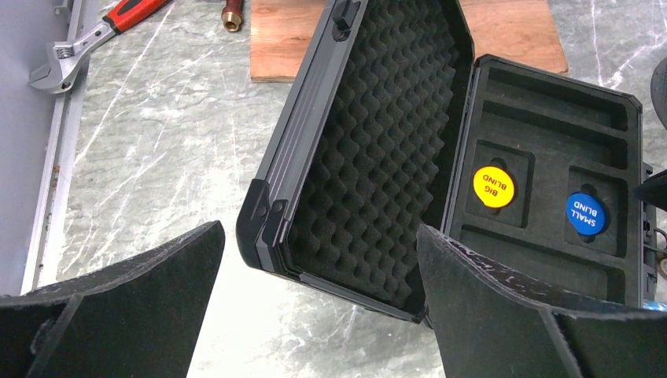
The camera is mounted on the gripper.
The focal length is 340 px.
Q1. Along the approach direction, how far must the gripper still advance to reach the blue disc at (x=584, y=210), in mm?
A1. ~145 millimeters

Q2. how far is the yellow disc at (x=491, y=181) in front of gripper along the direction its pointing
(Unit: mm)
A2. ~173 millimeters

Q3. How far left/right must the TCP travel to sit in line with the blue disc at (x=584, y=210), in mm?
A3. right: 290 millimeters

